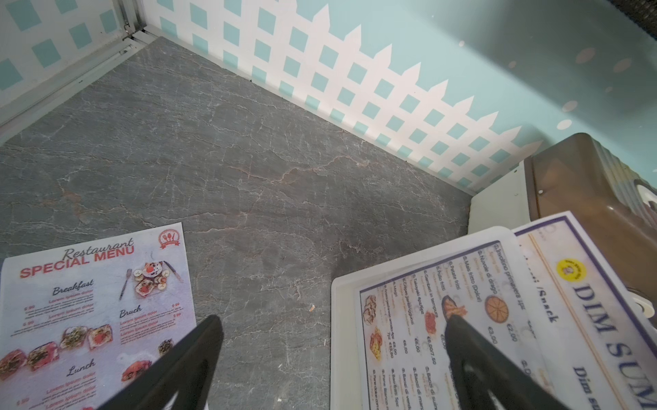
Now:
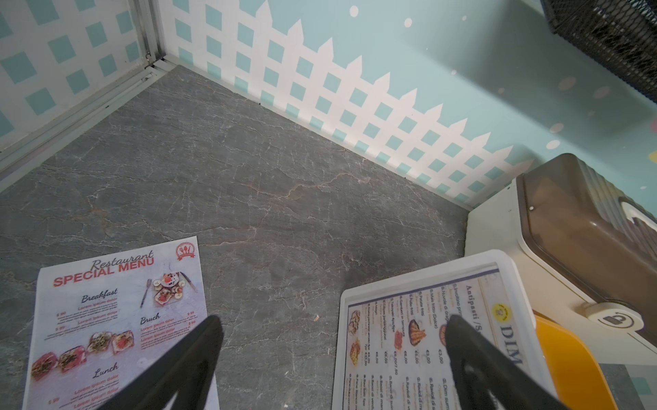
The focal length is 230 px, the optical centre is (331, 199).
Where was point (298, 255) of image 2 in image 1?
[292, 242]
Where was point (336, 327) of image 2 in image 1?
[331, 317]
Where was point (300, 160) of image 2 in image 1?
[295, 141]
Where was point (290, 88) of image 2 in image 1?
[283, 63]
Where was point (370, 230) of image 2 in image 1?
[369, 215]
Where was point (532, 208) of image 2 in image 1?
[541, 192]
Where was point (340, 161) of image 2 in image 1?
[338, 143]
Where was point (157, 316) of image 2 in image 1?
[138, 308]
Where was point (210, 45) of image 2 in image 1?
[195, 14]
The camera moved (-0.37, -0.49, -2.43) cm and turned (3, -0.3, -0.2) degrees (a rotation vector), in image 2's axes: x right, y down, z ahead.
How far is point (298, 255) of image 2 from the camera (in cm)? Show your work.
In image 1: (292, 242)
Lens distortion: small
Without the rotation = (292, 242) rotated by (-3, 0.3, 0.2) degrees = (293, 254)
Disparity in x = 293 − 298 = -5 px, too small to triangulate
Estimated depth ≈ 34.8 cm
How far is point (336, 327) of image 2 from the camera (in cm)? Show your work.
In image 1: (331, 317)
Lens distortion: small, but non-square pixels can throw off triangulation
Estimated depth ≈ 31.8 cm
